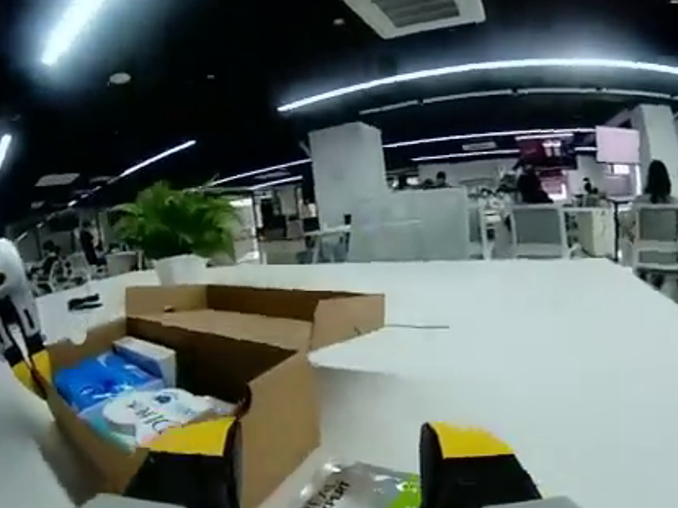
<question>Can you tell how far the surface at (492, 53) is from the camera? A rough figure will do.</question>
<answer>approximately 286 cm</answer>
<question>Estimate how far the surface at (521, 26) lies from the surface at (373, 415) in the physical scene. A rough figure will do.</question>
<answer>approximately 343 cm</answer>
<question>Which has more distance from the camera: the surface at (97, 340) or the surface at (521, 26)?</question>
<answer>the surface at (521, 26)</answer>
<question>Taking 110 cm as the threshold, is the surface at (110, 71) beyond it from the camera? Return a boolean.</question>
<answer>true</answer>
